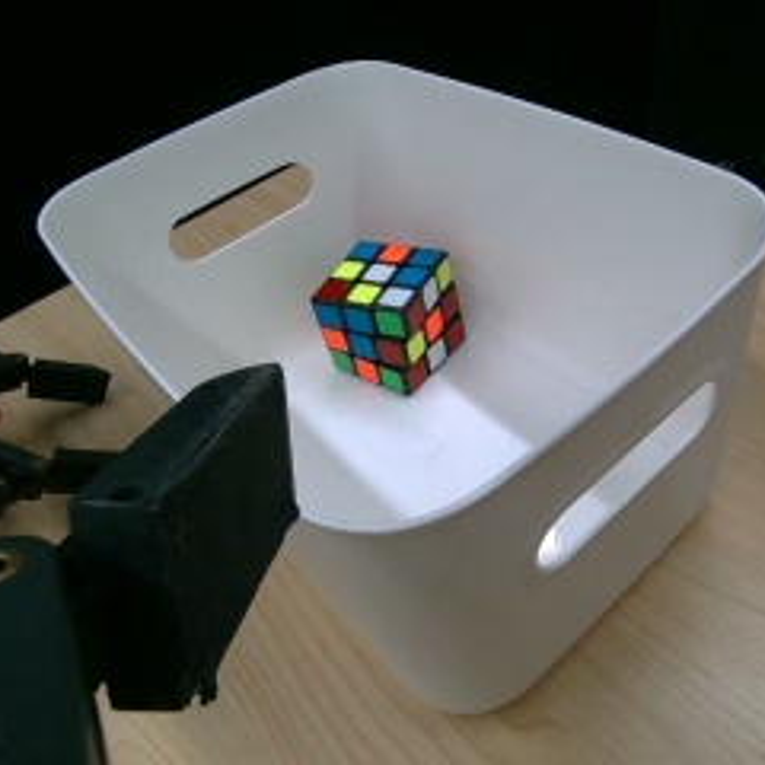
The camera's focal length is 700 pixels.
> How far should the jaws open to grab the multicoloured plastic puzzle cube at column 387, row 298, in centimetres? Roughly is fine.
about 8 cm
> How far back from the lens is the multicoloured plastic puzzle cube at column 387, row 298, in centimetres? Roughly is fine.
about 35 cm
